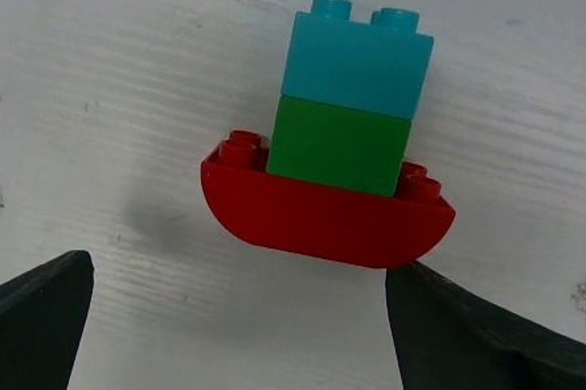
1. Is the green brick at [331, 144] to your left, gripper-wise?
Nope.
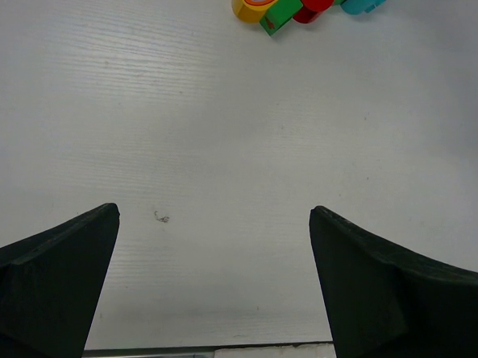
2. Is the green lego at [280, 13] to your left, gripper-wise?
Nope.
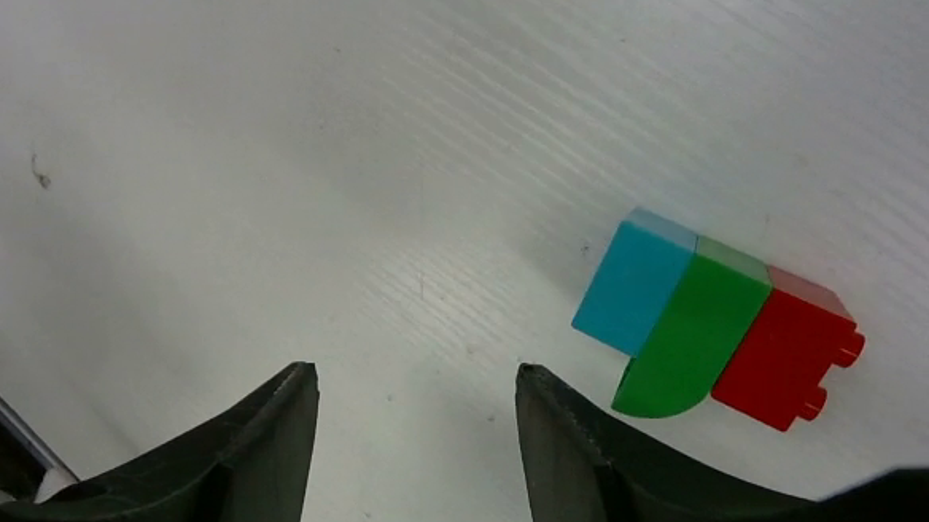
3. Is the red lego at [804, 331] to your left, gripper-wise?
Nope.
